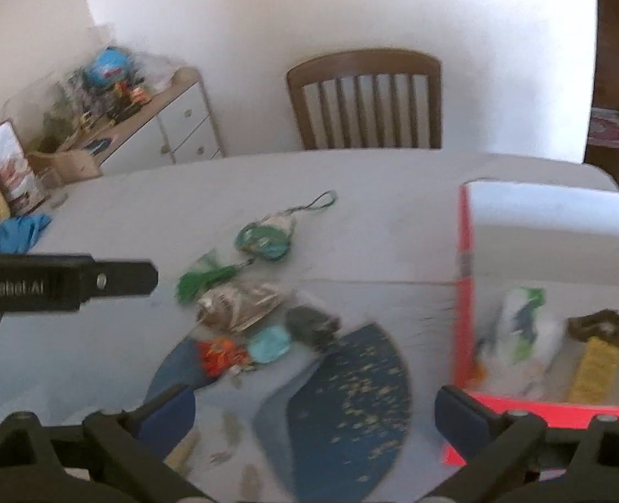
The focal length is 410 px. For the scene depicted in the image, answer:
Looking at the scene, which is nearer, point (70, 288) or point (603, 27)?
point (70, 288)

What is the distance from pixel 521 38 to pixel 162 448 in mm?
1339

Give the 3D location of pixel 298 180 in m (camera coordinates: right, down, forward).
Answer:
(-0.016, -0.108, 0.620)

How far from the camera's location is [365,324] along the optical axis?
38.6 centimetres

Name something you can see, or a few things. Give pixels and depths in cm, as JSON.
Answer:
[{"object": "blue fan-shaped mat", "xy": [348, 415], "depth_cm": 31.4}, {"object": "white-green packet", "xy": [519, 326], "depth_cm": 28.6}, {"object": "cluttered sideboard", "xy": [117, 112], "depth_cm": 109.7}, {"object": "crinkly foil packet", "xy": [241, 304], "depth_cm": 37.5}, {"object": "yellow bar", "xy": [593, 371], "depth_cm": 25.6}, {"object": "orange toy", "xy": [219, 354], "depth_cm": 37.3}]

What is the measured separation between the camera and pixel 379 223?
501 millimetres

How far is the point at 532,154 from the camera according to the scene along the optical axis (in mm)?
1246

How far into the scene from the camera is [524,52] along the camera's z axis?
1.03 meters

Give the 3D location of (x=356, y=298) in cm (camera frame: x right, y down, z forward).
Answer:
(4.7, 4.7, 41.4)

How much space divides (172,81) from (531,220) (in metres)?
1.26

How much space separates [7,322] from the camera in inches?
20.02

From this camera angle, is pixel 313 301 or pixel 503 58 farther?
pixel 503 58

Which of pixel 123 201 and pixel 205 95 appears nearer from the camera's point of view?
pixel 123 201

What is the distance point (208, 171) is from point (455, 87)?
87.0 centimetres

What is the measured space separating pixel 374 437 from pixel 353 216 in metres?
0.30

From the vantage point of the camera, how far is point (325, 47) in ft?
3.87

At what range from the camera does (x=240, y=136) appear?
4.727 feet

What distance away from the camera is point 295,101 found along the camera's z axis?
1.19 meters
